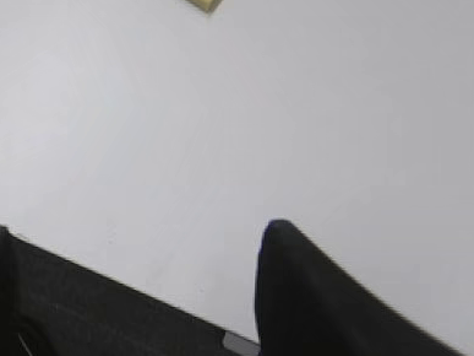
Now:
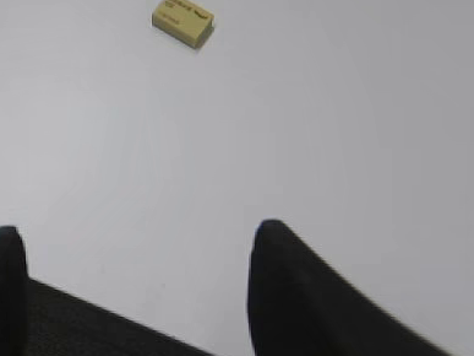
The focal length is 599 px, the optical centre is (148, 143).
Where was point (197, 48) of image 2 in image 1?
[210, 12]
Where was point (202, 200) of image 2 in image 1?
[209, 171]
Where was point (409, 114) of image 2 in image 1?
[425, 87]
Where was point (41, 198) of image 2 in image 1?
[46, 165]
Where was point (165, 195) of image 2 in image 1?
[172, 165]
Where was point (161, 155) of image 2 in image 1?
[168, 124]
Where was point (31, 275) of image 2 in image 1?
[36, 242]
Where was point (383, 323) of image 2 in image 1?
on the gripper
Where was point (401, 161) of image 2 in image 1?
[413, 135]
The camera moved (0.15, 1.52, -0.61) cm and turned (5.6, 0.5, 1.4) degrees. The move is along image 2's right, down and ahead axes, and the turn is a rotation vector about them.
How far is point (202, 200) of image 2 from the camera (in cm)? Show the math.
Same point in image 1: (209, 171)
Lens distortion: small
With the camera's turn undone = (209, 171) rotated by (-5.6, -0.5, -1.4) degrees = (206, 229)
Parallax in y = 229 − 200 = 29 px
Pixels from centre = 229 − 143 = 86 px
Depth = (focal length × move down − pixels from centre × move ahead) ÷ parallax = (599 × 1.52 − 86 × (-0.61)) ÷ 29 = (910.48 − (-52.46)) ÷ 29 = 962.94 ÷ 29 = 33.2 cm
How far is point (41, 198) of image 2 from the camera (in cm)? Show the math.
Same point in image 1: (46, 165)
Lens distortion: small
With the camera's turn undone = (46, 165) rotated by (-5.6, -0.5, -1.4) degrees = (41, 227)
Parallax in y = 227 − 198 = 29 px
Pixels from centre = 227 − 143 = 84 px
Depth = (focal length × move down − pixels from centre × move ahead) ÷ parallax = (599 × 1.52 − 84 × (-0.61)) ÷ 29 = (910.48 − (-51.24)) ÷ 29 = 961.72 ÷ 29 = 33.2 cm
